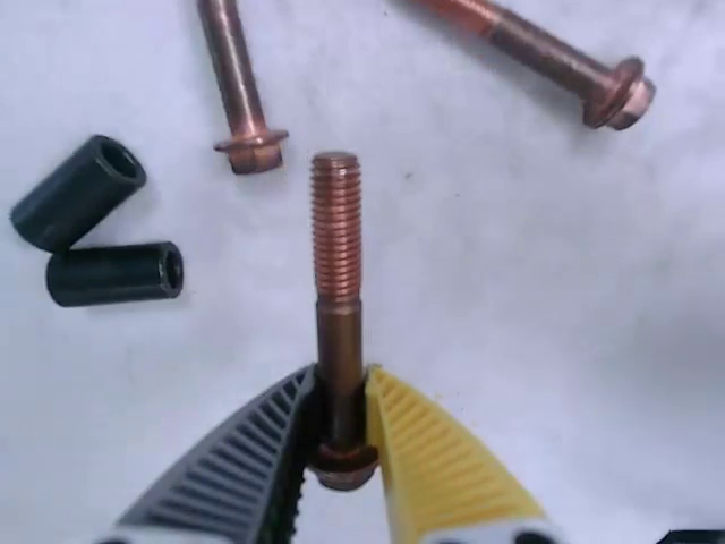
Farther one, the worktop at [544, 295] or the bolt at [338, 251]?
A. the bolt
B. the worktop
B
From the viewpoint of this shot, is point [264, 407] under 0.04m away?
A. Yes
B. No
B
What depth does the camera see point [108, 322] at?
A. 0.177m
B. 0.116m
A
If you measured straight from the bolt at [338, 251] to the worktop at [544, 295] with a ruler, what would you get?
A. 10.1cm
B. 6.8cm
A
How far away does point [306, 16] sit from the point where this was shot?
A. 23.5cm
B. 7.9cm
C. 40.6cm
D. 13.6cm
D
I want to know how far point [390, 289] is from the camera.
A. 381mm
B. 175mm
B
